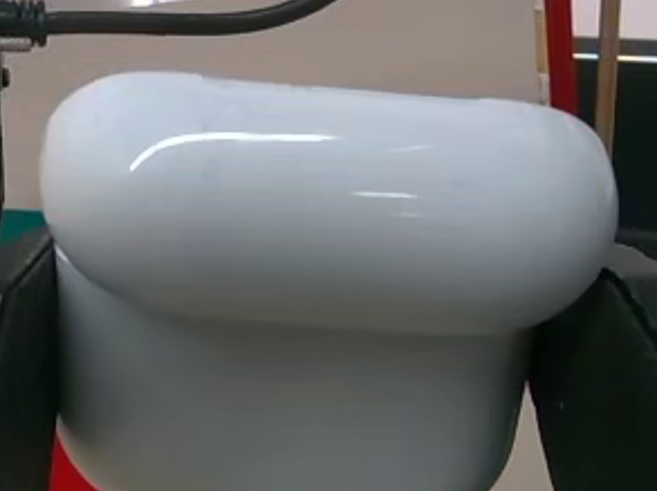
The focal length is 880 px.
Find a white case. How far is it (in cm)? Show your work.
Location: (328, 323)
Opposite edges: (59, 284), (540, 325)
Size in pixels = √((540 - 59)² + (325 - 284)²) = 483 px
True size ≈ 4.5 cm
Distance from the camera = focal length × true size / size in pixels = 880 × 4.5 / 483 = 8.2 cm
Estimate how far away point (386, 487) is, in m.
0.09
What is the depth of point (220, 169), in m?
0.07
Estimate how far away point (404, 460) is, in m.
0.09
